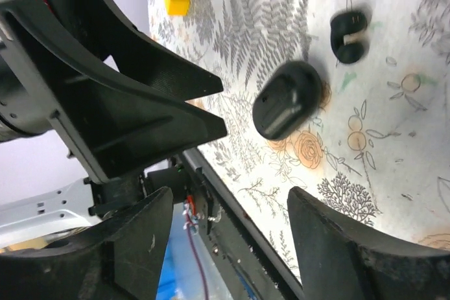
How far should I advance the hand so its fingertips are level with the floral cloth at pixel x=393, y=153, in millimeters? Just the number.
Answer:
10
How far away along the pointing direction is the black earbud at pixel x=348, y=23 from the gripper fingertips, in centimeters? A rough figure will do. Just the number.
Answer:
6
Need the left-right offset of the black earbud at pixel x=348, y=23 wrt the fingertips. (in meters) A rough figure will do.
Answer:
0.06 to the right
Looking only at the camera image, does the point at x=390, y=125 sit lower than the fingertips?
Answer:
no
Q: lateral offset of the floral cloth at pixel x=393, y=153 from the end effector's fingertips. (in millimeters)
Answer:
82 to the right
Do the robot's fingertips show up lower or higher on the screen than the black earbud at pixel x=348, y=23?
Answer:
lower
